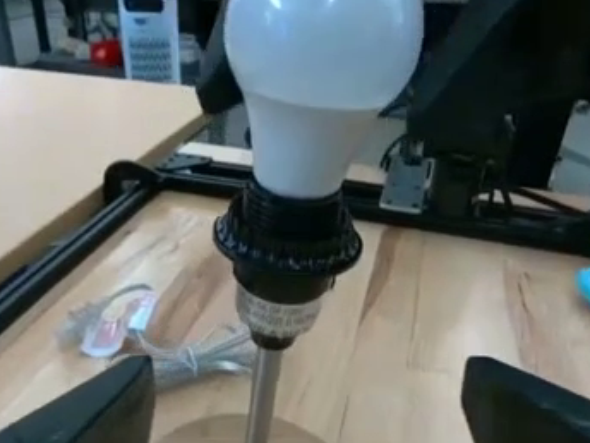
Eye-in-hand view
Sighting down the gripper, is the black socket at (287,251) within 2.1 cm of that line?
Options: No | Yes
Yes
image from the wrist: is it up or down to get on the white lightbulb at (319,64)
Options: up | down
up
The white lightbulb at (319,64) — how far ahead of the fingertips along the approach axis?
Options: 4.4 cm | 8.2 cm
4.4 cm
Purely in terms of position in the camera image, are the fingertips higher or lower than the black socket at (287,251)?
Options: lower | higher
lower
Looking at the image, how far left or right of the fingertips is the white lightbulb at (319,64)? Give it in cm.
Right: 0.4 cm.
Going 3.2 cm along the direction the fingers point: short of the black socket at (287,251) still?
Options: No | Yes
Yes
